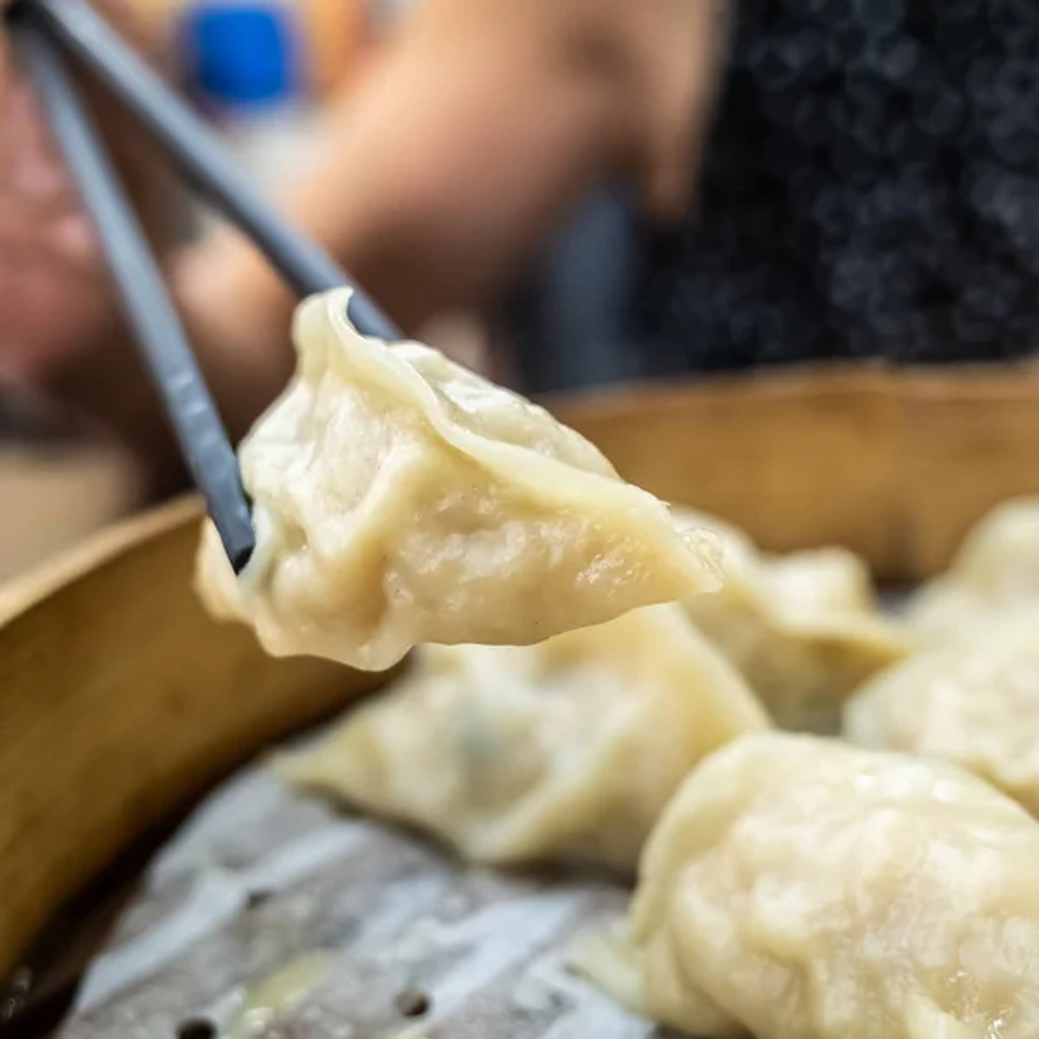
To pick up the pleated dumpling wrapper at <432, 509>, how wide is it across?
Something like 3.9 centimetres.
